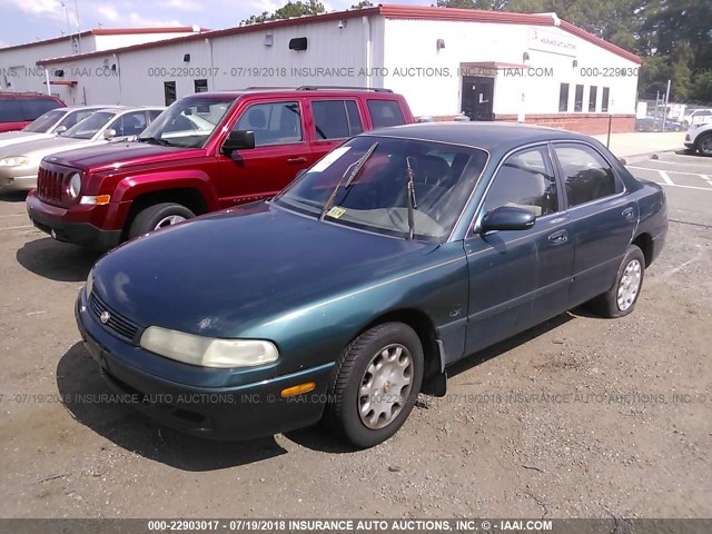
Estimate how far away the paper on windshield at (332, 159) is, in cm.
440.6
